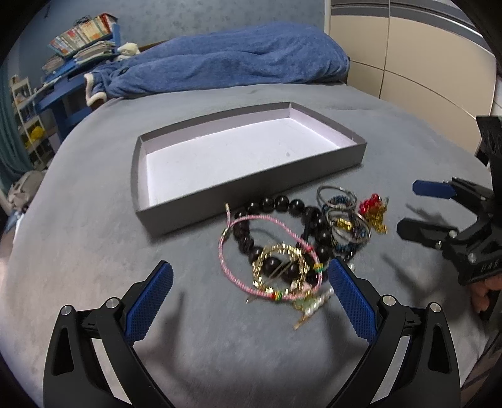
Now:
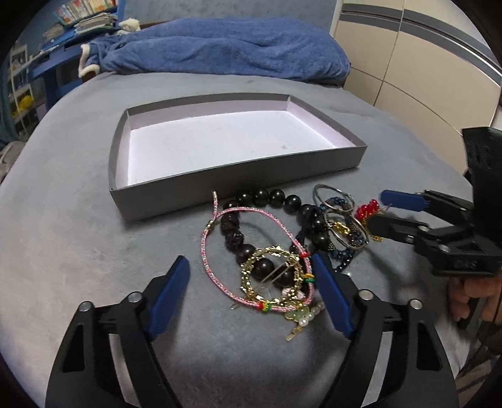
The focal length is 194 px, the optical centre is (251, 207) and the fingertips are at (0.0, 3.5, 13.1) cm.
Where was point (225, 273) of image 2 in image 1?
[239, 272]
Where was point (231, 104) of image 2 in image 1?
[236, 118]
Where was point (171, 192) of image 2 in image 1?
[189, 208]
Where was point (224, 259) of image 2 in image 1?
[238, 260]
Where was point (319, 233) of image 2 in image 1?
[321, 231]
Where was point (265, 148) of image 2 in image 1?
[270, 158]
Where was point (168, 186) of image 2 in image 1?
[185, 203]
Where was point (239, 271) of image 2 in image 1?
[251, 269]
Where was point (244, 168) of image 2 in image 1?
[251, 179]
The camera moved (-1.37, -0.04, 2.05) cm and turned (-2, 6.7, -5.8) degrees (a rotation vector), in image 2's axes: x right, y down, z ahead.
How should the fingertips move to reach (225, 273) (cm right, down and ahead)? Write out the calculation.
Match in image 1: (239, 272)
Lens distortion: small
With the camera's turn undone = (239, 272) rotated by (2, -6.7, 5.8) degrees = (210, 263)
Shift in x = 210 − 225 = -15 px
Pixels from centre = 210 − 251 = -41 px
Depth = (focal length × move right − pixels from centre × move ahead) / shift = (194 × (-1.37) − (-41) × 2.05) / (-15) = (-265.78 − (-84.05)) / (-15) = -181.73 / (-15) = 12.1 cm
Right of the camera ≈ -1.7 cm
Down from the camera ≈ 4.3 cm
Offset = (right, down, depth) − fingertips = (-1.7, 4.3, 12.1) − (0.0, 3.5, 13.1) = (-1.7, 0.8, -1.0) cm
Would the fingertips close on that exact spot? yes
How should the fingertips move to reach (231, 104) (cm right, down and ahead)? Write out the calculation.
Match in image 1: (236, 118)
Lens distortion: too large to triangulate
Depth ≈ 28.6 cm
Right of the camera ≈ -3.3 cm
Down from the camera ≈ -17.0 cm
Offset = (right, down, depth) − fingertips = (-3.3, -17.0, 28.6) − (0.0, 3.5, 13.1) = (-3.3, -20.5, 15.5) cm
Would the fingertips close on that exact spot? no
